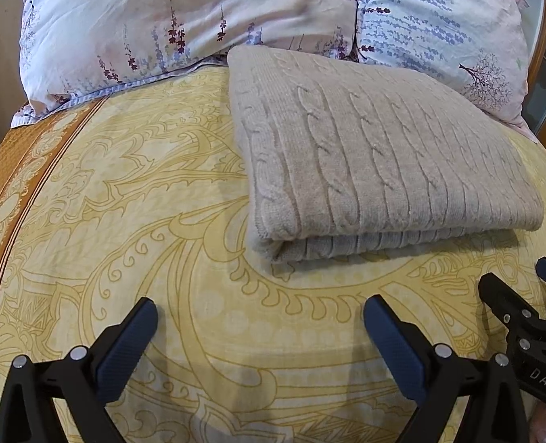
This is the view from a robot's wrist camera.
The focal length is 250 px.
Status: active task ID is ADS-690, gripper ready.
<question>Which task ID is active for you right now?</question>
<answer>The active task ID is ADS-690.</answer>
<question>Find the real distance, not the image one, between the yellow patterned bedspread seen at 134,219 and pixel 331,240. Give it in inches. No need to be exact. Return JSON.</question>
<answer>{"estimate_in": 5}</answer>
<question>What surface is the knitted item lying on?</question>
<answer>A yellow patterned fabric cover</answer>
<question>How far is pixel 54,261 from where the picture was taken (inches)? No need to be exact. Return JSON.</question>
<answer>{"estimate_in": 5}</answer>
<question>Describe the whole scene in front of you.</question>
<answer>A beige cable-knit item, folded or cushion-like, rests on a yellow fabric with a swirling pattern. Behind it are white pillows or cushions with a floral print in dark and blue tones. Black gripper parts reach in from the bottom and right edges of the view.</answer>
<question>Which one is closer up, pixel 353,220 or the yellow patterned bedspread seen at 134,219? Return JSON.</question>
<answer>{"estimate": "pixel 353,220"}</answer>
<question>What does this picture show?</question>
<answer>It shows a beige cable-knit item on a yellow patterned cover, with white floral pillows or cushions behind it and black gripper fingers in the foreground.</answer>
